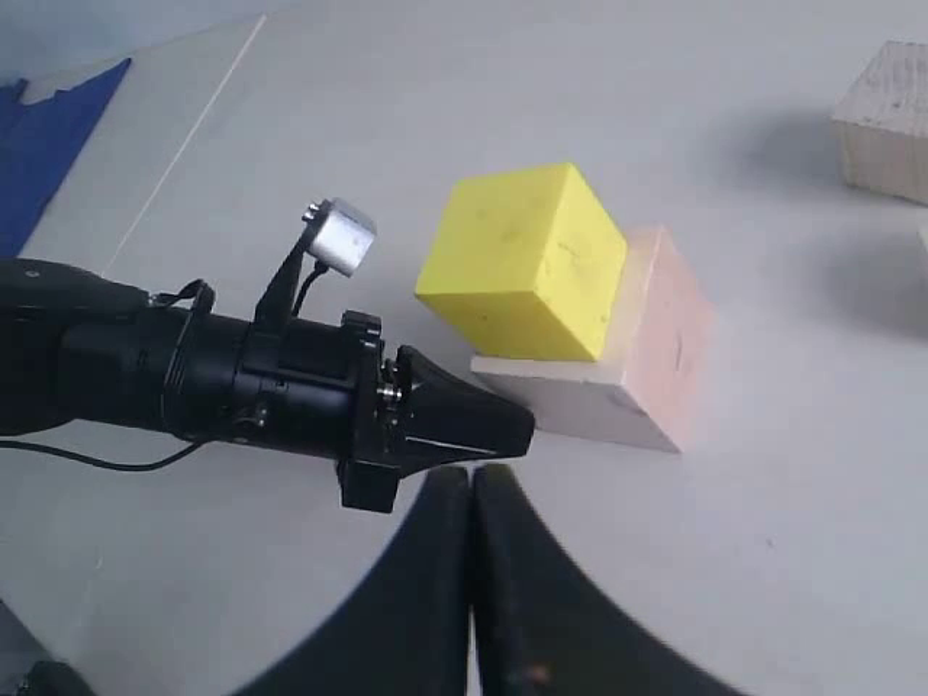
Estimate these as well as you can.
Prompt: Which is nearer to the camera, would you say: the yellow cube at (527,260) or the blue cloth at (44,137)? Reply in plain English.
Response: Of the yellow cube at (527,260) and the blue cloth at (44,137), nearest the camera position is the yellow cube.

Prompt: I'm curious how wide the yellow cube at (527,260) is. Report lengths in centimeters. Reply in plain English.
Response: The breadth of the yellow cube at (527,260) is about 8.1 centimeters.

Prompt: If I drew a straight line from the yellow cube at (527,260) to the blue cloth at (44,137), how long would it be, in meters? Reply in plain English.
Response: Between the yellow cube at (527,260) and the blue cloth at (44,137), the distance is 1.145 meters.

